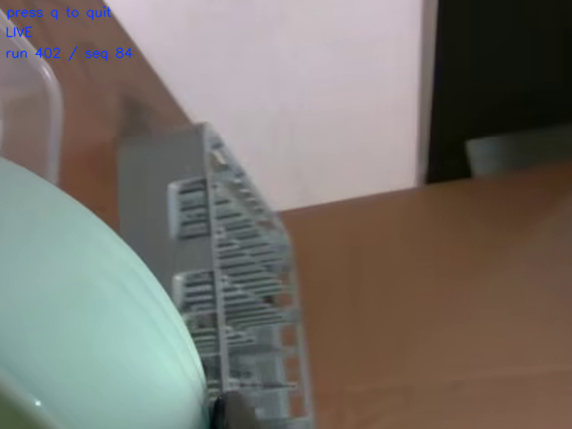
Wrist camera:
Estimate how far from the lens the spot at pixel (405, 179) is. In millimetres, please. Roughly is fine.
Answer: 1198
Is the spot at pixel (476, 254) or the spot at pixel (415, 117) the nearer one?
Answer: spot at pixel (415, 117)
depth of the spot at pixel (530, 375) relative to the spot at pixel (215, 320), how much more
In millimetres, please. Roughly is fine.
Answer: 569
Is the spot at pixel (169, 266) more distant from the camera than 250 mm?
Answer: yes
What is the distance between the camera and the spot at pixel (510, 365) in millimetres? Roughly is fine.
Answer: 1081
